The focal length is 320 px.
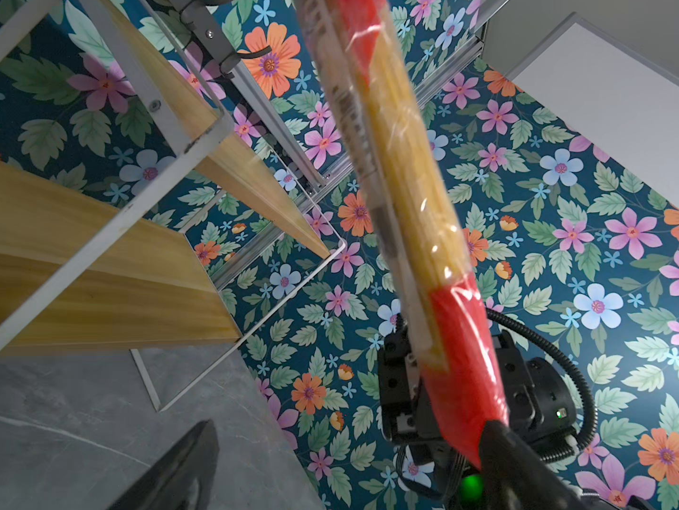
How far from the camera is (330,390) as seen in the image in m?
0.76

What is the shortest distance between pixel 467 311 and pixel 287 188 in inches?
28.73

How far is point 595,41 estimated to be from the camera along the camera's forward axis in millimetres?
778

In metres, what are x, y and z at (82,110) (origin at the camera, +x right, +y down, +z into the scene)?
(-0.333, -0.176, 0.428)

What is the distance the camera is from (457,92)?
82.4cm

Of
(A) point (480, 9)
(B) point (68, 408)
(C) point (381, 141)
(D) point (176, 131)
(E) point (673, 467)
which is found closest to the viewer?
(C) point (381, 141)

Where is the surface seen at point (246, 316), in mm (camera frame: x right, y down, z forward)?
(-247, 156, 865)

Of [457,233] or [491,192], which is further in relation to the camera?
[491,192]

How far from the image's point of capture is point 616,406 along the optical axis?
59.1 centimetres

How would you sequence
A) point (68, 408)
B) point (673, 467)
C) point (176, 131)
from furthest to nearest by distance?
point (673, 467), point (68, 408), point (176, 131)

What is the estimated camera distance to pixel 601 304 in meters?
0.63

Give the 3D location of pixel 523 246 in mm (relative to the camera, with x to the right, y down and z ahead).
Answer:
(416, -17, 699)

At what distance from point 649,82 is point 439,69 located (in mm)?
484

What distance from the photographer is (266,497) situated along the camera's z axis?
538 mm

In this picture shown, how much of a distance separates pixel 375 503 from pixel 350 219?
612 mm

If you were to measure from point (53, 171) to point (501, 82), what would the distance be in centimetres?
92.8

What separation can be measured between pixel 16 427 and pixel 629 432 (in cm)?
92.5

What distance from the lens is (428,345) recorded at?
131 mm

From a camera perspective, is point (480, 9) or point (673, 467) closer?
point (673, 467)

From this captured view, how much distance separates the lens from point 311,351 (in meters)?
0.80

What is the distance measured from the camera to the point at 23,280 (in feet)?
0.82

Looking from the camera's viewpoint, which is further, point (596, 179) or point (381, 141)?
point (596, 179)

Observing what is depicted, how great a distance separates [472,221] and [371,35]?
2.274 feet
